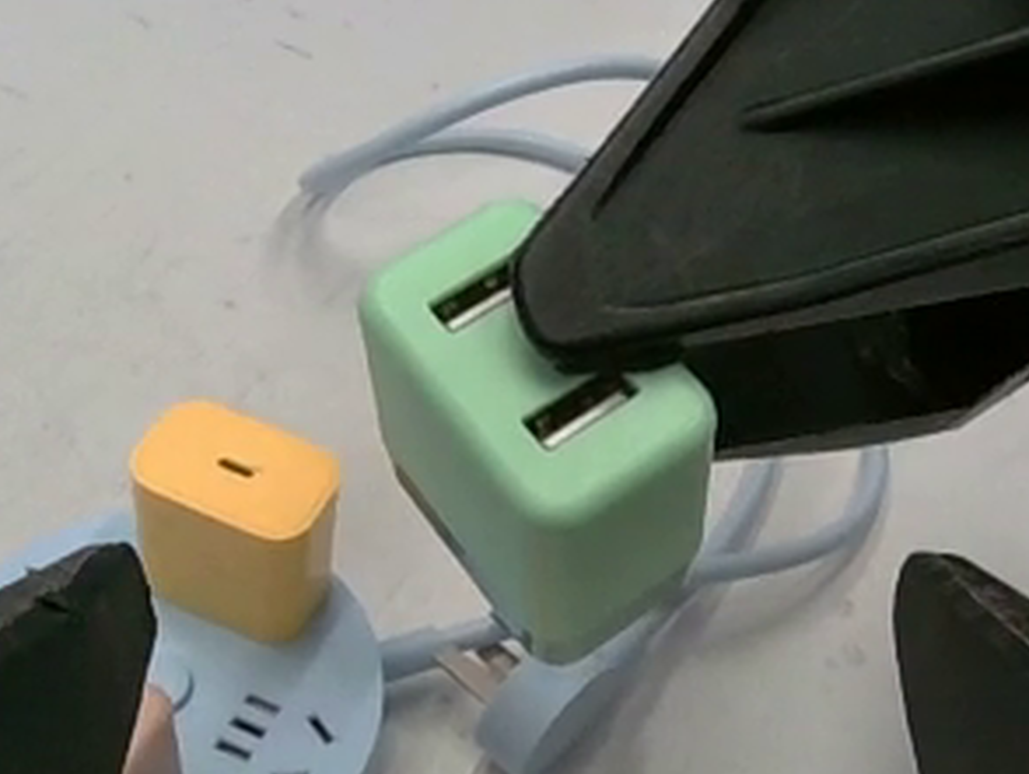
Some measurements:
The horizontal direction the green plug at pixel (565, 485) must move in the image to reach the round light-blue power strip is left.
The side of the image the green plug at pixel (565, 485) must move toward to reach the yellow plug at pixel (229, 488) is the left.
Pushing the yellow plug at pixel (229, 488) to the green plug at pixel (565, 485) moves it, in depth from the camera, closer
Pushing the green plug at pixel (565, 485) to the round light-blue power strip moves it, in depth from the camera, farther
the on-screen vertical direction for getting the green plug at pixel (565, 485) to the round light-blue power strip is down
